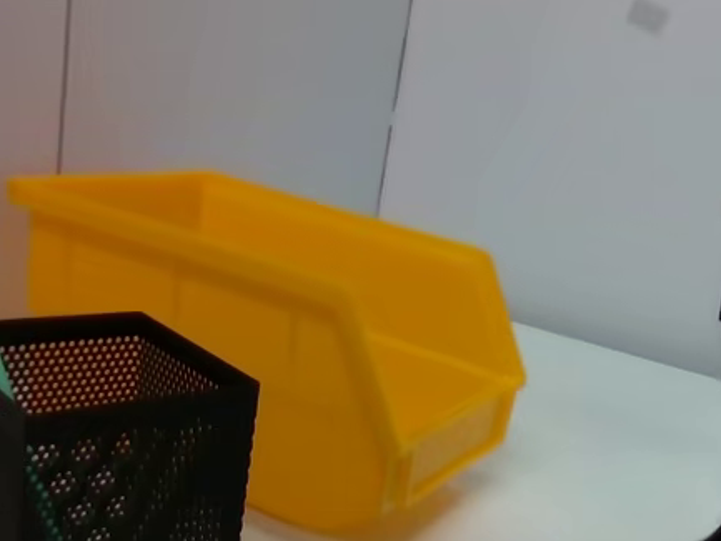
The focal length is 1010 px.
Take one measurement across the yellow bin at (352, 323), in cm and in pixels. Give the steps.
Actual size ≈ 23.5 cm
Edge pixels: (30, 283), (507, 421)
Apparent size = √((507 - 30)² + (421 - 283)²) = 497 px
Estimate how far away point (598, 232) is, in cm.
86.8
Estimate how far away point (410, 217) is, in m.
0.906
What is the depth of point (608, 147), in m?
0.846
